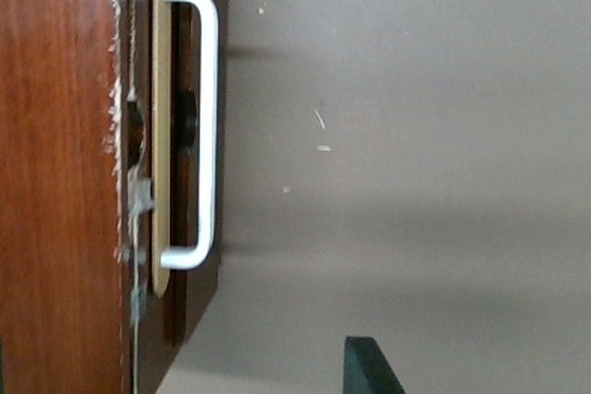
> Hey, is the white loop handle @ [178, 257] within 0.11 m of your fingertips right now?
No.
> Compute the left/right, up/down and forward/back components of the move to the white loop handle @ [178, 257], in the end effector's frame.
0.009 m to the left; 0.030 m down; 0.182 m forward.
